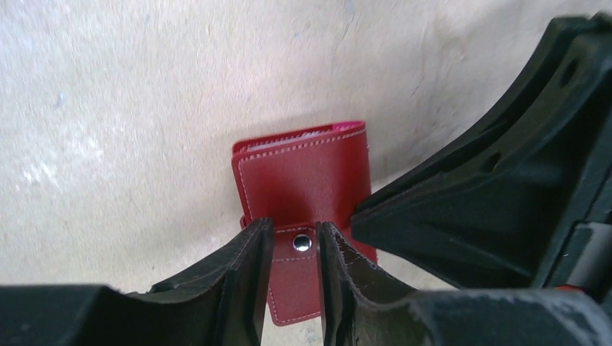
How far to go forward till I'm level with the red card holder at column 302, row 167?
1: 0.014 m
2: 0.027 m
2

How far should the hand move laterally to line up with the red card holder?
right: 0.004 m

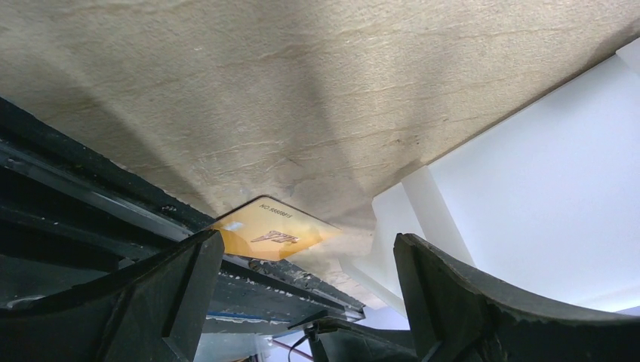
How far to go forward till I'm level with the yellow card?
0.018 m

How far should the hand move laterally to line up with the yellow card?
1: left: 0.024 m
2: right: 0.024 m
1

